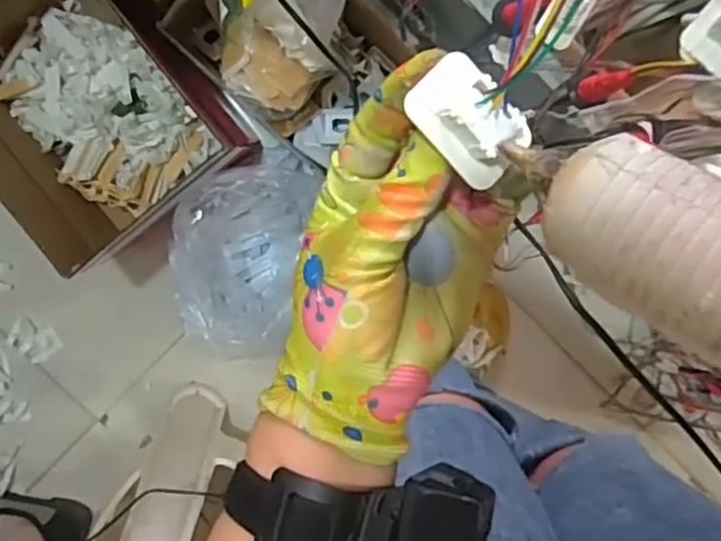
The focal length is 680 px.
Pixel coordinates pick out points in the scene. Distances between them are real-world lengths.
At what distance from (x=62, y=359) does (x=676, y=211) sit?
1.046 m

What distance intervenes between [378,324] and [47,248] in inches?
25.15

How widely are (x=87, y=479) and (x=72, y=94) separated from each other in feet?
2.027

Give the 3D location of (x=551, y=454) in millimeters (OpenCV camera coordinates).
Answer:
(169, 165, 654)

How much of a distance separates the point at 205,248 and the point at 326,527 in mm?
620

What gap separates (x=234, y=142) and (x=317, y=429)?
0.595m

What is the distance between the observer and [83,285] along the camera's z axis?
3.281 ft

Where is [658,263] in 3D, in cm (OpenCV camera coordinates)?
(7.5, -0.2, 18.4)

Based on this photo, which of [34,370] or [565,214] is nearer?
[565,214]

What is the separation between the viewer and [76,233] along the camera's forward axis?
2.882 feet

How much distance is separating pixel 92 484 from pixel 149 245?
40.7cm

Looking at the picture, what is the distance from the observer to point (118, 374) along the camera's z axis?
1.063m

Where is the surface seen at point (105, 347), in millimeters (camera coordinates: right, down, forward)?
(-402, 120, 1044)

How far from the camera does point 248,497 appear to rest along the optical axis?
27.9 cm

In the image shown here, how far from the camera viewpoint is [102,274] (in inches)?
39.42

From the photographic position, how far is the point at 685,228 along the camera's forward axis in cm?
18.2

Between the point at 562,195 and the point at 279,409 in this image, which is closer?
the point at 562,195

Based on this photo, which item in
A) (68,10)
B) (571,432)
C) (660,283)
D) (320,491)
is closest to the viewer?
(660,283)

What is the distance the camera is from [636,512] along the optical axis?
1.763 feet

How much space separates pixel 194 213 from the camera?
0.797 metres

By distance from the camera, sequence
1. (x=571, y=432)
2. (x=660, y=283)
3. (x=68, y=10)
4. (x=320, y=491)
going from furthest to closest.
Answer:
(x=68, y=10) > (x=571, y=432) > (x=320, y=491) > (x=660, y=283)

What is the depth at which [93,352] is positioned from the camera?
1043 millimetres

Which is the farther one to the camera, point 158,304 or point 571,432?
point 158,304
